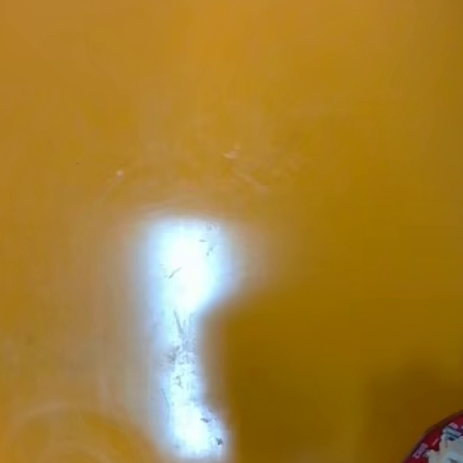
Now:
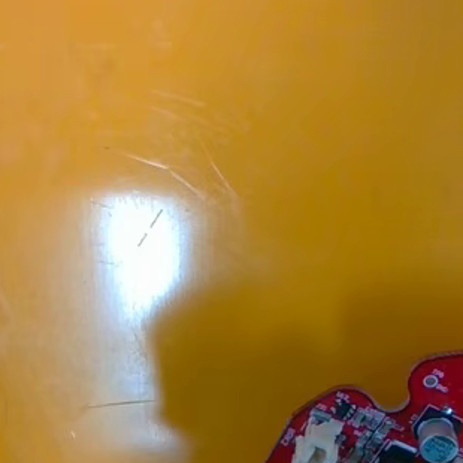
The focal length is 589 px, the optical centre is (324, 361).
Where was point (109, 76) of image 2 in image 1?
[294, 143]
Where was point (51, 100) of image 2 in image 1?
[243, 161]
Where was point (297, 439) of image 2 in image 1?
[430, 453]
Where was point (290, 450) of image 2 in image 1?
[422, 462]
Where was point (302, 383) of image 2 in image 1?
[427, 404]
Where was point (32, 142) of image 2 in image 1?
[223, 194]
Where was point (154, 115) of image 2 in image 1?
[327, 175]
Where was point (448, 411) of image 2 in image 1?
out of view
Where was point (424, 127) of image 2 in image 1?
out of view
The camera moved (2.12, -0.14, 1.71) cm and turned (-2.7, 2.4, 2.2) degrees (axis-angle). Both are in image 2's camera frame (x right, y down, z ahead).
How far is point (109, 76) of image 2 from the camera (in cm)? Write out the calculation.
Match in image 1: (294, 143)
Lens distortion: small
Without the rotation = (294, 143) rotated by (2.7, -2.4, -2.2) degrees = (259, 112)
Shift in x = 259 − 109 = 150 px
Pixels from centre = 259 − 324 = -65 px
Depth = (focal length × move right − pixels from centre × move ahead) / shift = (589 × 2.12 − (-65) × 1.71) / 150 = (1248.68 − (-111.15)) / 150 = 1359.83 / 150 = 9.1 cm
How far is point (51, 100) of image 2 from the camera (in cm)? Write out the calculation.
Match in image 1: (243, 161)
Lens distortion: small
Without the rotation = (243, 161) rotated by (2.7, -2.4, -2.2) degrees = (208, 132)
Shift in x = 208 − 51 = 157 px
Pixels from centre = 208 − 324 = -116 px
Depth = (focal length × move right − pixels from centre × move ahead) / shift = (589 × 2.12 − (-116) × 1.71) / 157 = (1248.68 − (-198.36)) / 157 = 1447.04 / 157 = 9.2 cm
